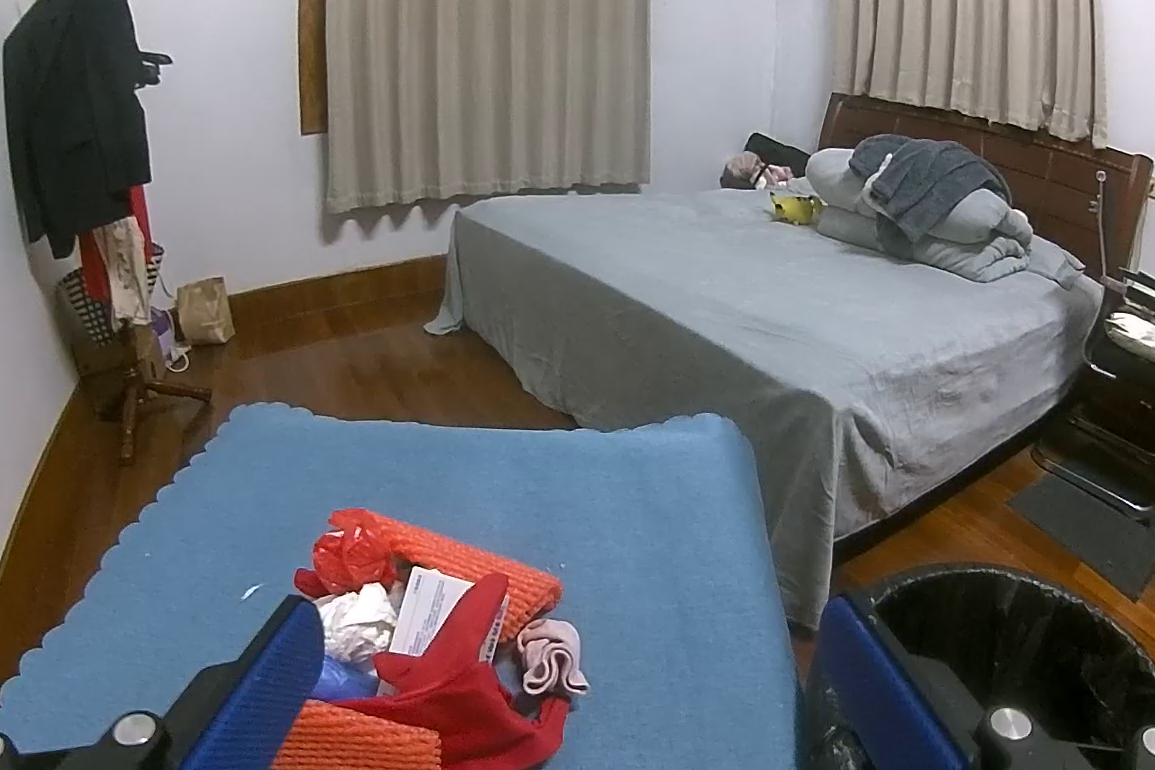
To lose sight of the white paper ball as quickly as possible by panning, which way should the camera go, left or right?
right

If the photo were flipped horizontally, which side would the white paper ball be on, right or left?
right

